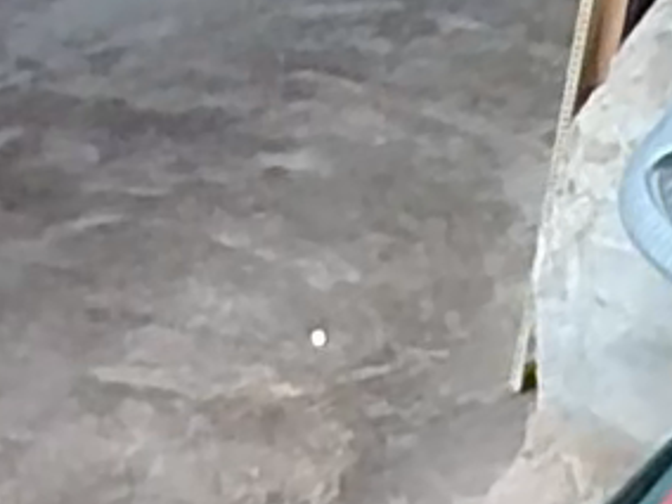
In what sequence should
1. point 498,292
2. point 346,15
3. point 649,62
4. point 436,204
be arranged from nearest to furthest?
point 649,62 → point 498,292 → point 436,204 → point 346,15

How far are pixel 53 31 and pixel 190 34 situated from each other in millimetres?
147

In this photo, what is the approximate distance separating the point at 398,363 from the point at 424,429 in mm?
82

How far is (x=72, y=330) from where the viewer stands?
113.6 cm

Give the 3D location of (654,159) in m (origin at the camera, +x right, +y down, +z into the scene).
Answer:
(0.136, -0.040, 0.604)

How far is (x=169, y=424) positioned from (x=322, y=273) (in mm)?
195

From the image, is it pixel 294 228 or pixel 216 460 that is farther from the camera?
pixel 294 228

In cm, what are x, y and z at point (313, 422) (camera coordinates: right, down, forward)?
(-1.6, 12.3, 103.6)

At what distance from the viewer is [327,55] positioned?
1429 millimetres

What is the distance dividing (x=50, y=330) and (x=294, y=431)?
234 mm

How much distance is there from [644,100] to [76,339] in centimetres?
58.8

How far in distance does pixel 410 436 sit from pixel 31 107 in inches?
23.42

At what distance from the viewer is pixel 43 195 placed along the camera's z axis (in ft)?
4.22

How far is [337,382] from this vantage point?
107.5cm

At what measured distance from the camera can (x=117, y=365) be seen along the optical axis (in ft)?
3.60

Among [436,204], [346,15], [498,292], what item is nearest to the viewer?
[498,292]

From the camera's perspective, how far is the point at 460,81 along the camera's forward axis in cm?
137.0

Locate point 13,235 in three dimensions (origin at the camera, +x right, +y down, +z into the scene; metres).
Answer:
(-0.285, -0.015, 1.251)

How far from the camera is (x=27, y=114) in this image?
1.39m

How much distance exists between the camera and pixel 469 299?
3.692 ft

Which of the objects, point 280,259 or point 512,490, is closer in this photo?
point 512,490

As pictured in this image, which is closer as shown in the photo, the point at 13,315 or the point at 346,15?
the point at 13,315

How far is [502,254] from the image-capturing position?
45.38 inches
